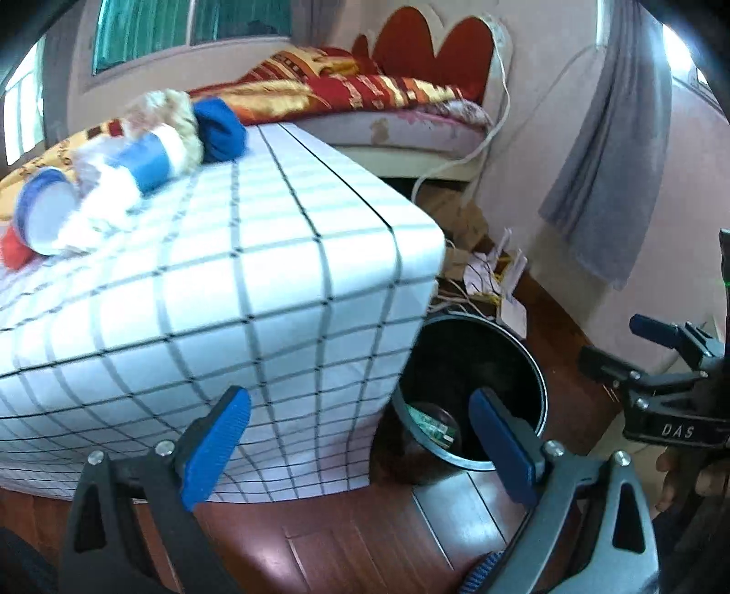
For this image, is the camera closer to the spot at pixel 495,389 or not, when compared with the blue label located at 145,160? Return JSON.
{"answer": false}

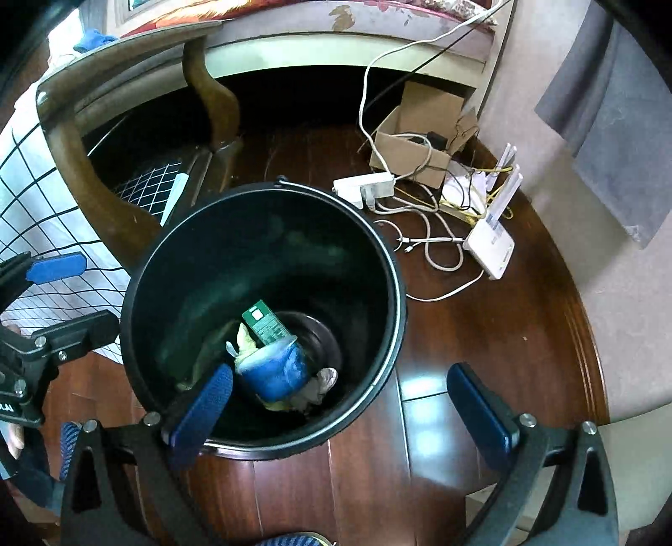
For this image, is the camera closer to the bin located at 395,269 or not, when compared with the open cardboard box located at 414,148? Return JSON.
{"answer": true}

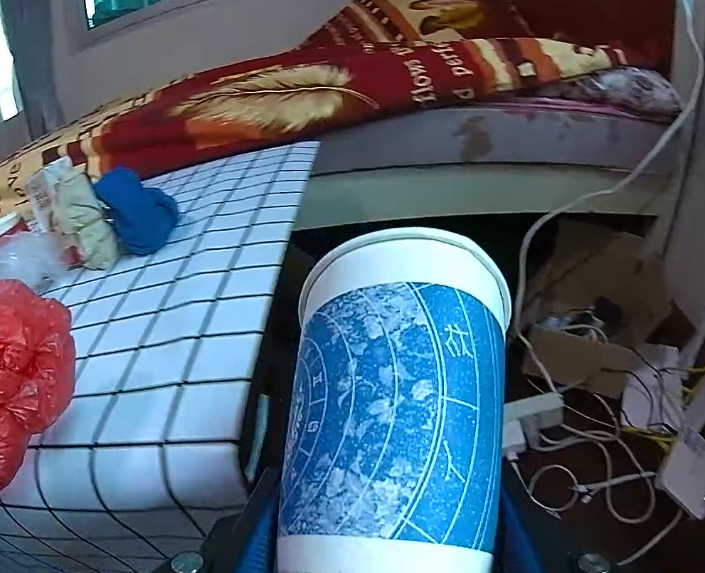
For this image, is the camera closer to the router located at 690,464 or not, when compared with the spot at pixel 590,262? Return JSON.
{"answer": true}

